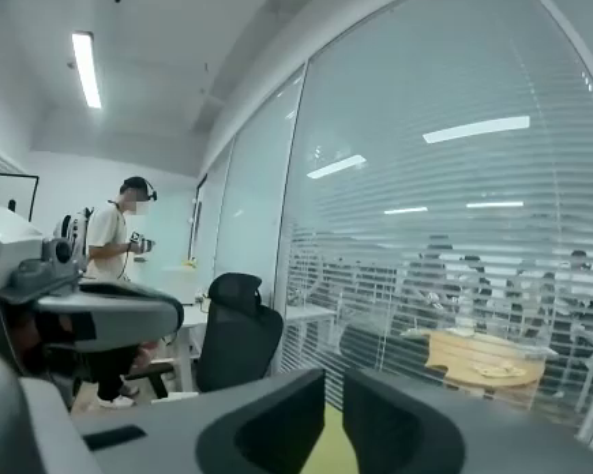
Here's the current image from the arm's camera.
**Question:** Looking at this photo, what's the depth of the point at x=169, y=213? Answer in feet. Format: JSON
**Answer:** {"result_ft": 10.9}

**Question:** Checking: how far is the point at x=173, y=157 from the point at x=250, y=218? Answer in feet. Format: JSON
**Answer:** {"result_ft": 9.9}

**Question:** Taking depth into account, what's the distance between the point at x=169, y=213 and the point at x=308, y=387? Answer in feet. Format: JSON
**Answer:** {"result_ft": 12.9}

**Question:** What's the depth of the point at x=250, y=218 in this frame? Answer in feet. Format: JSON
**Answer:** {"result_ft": 4.1}

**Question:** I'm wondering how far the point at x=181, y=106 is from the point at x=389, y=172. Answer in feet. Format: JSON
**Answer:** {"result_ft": 11.6}

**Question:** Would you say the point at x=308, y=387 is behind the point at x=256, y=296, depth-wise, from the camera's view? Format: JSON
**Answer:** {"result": false}

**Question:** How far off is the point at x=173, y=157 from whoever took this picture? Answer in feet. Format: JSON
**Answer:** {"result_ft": 10.9}

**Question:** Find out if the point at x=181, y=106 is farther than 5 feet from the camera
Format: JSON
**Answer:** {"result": true}

